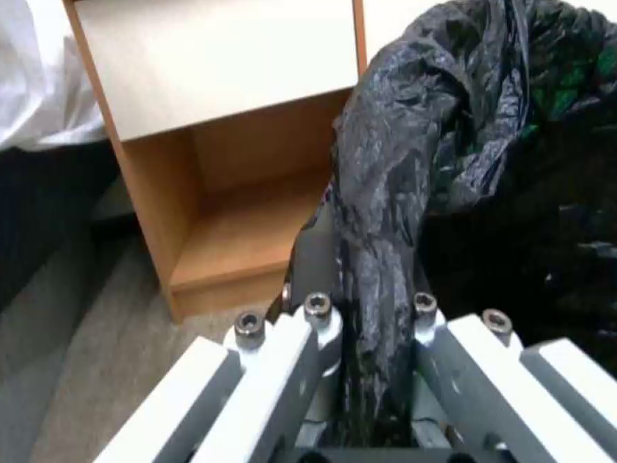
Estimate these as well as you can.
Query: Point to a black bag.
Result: (376, 253)
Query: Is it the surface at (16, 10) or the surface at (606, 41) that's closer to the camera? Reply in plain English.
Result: Between the surface at (16, 10) and the surface at (606, 41), the one that comes first in depth is the surface at (606, 41).
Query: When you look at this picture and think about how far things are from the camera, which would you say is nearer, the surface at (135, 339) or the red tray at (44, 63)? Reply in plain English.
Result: I can't spot any red tray.
